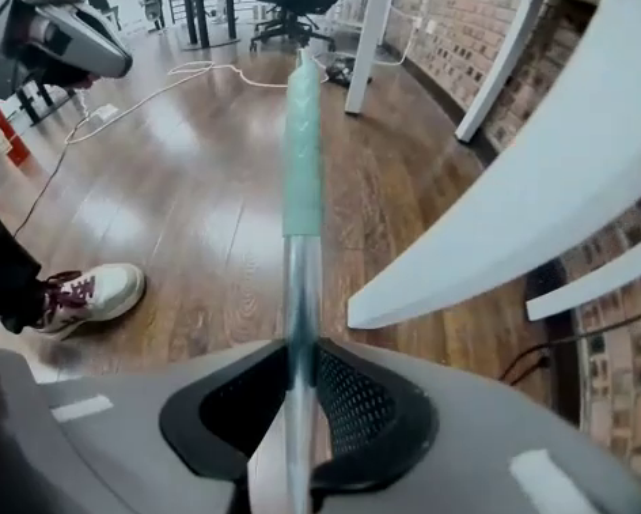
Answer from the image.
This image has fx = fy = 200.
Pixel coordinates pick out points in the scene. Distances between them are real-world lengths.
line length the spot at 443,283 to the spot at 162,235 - 0.484 metres.
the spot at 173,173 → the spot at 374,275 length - 0.557 metres.
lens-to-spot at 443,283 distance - 0.132 metres.
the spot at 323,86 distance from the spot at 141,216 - 0.918 metres.
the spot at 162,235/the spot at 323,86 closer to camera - The spot at 162,235.
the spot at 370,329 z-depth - 0.356 metres.
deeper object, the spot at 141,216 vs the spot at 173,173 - The spot at 173,173.
